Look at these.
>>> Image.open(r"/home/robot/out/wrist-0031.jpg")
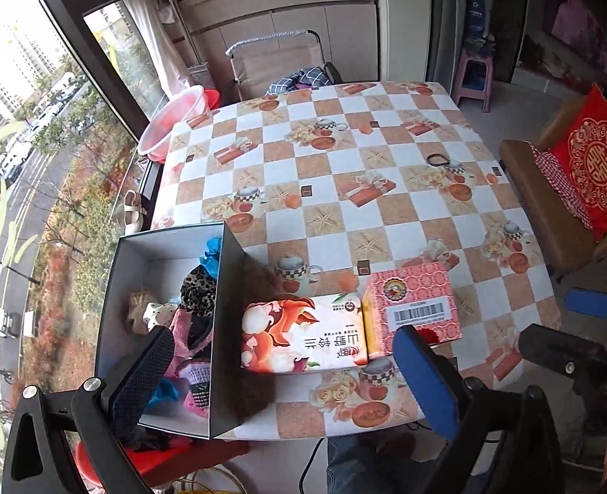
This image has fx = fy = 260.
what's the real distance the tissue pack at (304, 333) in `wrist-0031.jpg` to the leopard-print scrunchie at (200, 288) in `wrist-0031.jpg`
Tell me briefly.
Approximately 16.5 cm.
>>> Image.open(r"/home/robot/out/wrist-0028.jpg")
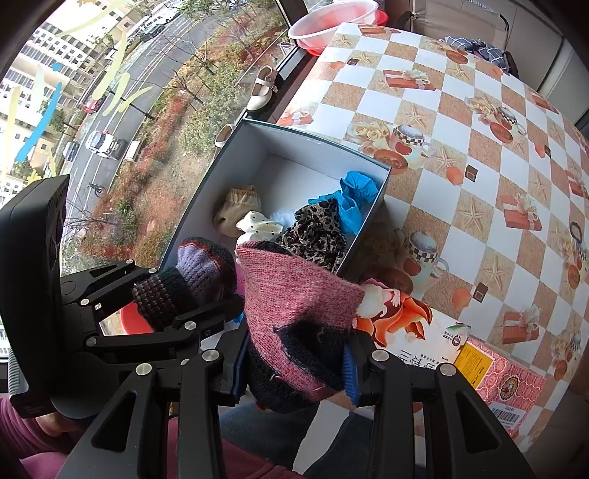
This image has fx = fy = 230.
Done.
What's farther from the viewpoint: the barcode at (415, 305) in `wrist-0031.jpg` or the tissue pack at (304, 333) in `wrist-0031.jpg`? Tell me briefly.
the tissue pack
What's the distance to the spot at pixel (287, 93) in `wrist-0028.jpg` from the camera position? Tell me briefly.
About 91.2 cm.
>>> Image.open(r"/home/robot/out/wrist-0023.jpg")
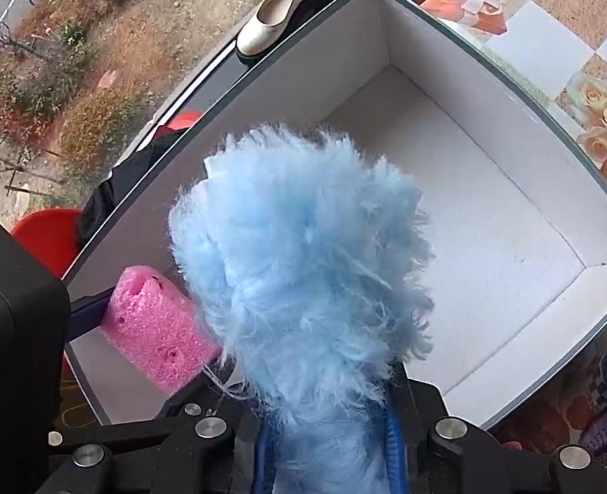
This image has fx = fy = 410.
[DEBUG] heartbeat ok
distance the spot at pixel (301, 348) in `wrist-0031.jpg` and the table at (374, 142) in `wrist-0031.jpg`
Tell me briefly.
42.9 cm
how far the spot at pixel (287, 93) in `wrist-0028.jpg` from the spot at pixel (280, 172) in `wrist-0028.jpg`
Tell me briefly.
Somewhere around 80.2 cm.
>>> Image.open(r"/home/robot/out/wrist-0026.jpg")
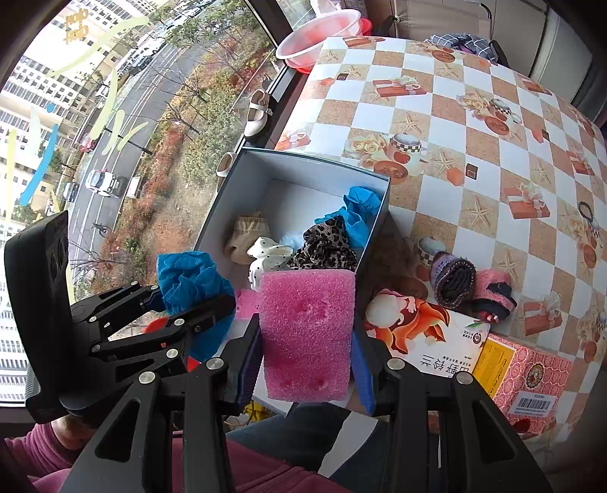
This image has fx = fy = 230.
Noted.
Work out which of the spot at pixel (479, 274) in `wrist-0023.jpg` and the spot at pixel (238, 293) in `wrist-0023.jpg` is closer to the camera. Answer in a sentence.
It's the spot at pixel (238, 293) in `wrist-0023.jpg`.
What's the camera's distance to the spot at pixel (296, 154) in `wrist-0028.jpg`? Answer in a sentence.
The depth is 31.5 cm.
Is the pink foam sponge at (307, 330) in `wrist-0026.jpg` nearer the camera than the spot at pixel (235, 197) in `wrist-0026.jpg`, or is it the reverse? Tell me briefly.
Going with the pink foam sponge at (307, 330) in `wrist-0026.jpg`.
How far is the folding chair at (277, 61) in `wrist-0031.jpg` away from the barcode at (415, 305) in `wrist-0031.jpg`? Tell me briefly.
Straight line: 114.9 cm.
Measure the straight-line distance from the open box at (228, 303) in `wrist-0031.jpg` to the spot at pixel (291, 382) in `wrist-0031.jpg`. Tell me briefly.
Close to 14.2 cm.
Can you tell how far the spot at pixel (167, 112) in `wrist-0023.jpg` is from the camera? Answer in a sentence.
The spot at pixel (167, 112) in `wrist-0023.jpg` sits about 80.2 cm away.
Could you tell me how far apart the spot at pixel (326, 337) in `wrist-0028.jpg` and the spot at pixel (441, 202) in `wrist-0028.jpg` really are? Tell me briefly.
approx 28.8 cm
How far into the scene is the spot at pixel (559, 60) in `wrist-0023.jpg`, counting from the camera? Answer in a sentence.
Its depth is about 23.2 cm.
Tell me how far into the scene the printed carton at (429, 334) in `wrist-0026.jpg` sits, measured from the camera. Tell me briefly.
Depth: 21.4 cm.
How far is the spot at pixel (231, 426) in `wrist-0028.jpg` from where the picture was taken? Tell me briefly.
Estimated at 23.3 cm.
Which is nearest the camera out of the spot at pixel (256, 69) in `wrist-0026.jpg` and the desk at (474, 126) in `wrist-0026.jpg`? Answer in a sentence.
The desk at (474, 126) in `wrist-0026.jpg` sits closer.
